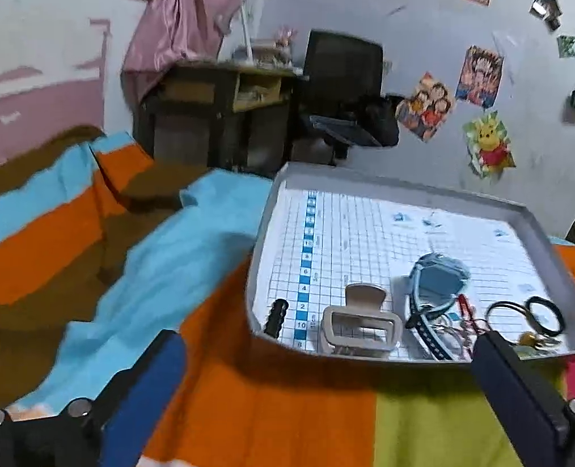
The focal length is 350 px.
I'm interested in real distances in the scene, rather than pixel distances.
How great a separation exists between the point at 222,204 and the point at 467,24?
1971 millimetres

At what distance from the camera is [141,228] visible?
576 millimetres

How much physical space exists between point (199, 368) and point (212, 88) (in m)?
0.934

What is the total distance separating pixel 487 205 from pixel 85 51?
103.2 centimetres

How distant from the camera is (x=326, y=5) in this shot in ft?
5.826

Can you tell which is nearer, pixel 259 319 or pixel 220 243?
pixel 259 319

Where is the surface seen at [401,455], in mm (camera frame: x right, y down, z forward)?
(80, 168, 214)

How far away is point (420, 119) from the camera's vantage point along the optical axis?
75.72 inches

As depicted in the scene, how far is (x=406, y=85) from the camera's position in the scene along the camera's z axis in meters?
1.863

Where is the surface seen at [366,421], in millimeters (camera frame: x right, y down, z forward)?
(56, 142, 232)

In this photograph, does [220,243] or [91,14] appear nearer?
[220,243]

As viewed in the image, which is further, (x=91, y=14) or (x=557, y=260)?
(x=91, y=14)

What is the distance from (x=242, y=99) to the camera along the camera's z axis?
3.784 feet

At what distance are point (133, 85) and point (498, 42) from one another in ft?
6.467

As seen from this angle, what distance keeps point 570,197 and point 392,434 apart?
245.8 cm

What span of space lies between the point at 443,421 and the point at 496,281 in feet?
0.579

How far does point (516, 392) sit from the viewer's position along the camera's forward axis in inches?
2.75

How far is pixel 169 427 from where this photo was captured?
227 mm

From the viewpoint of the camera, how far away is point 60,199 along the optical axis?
2.080 feet

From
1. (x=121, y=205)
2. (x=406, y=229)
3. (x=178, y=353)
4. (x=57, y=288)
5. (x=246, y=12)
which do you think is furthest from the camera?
(x=246, y=12)

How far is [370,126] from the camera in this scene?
1.548 metres

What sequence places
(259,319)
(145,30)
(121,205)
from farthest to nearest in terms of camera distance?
(145,30) > (121,205) > (259,319)

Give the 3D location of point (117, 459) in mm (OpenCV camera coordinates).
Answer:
(-43, 53, 63)
